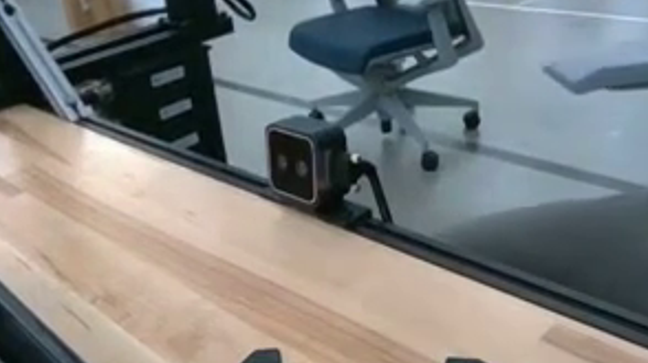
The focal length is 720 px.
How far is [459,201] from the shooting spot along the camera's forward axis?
2.050 m

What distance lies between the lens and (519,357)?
0.989 ft

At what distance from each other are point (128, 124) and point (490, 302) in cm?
57.4

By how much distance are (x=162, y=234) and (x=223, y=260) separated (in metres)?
0.061

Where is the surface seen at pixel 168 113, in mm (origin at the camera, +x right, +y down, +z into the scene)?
(-183, -78, 842)

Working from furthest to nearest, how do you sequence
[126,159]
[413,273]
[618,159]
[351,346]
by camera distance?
[618,159]
[126,159]
[413,273]
[351,346]

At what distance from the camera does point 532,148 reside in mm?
2329

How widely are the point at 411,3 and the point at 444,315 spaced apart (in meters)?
2.082

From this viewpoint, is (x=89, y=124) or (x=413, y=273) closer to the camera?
(x=413, y=273)

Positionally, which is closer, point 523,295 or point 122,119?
point 523,295

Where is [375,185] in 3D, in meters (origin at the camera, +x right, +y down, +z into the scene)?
(0.031, 0.004, 0.440)

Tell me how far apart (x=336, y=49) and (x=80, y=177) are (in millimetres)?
1834

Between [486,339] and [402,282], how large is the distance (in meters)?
0.061

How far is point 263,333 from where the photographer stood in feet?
1.100

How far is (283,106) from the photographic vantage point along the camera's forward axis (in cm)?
288.8

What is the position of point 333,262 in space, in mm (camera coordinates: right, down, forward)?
(5, 45, 387)

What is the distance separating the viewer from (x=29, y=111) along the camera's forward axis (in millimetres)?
697

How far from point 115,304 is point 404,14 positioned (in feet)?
7.291

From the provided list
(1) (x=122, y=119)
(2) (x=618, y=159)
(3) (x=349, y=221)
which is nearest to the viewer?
(3) (x=349, y=221)

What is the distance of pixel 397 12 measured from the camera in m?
2.502

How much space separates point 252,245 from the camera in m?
0.414

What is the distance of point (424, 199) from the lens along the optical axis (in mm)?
2066

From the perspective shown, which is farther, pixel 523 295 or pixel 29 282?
pixel 29 282
